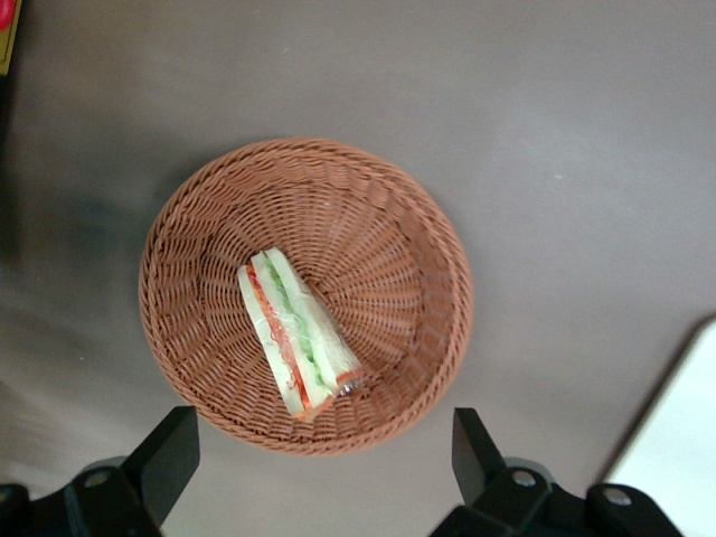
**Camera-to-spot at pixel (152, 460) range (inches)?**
4.5 in

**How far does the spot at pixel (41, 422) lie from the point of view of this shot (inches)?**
19.0 in

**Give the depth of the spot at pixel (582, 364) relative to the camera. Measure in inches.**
17.3 in

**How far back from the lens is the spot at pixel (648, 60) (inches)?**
14.4 in

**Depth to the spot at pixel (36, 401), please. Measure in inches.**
18.8 in

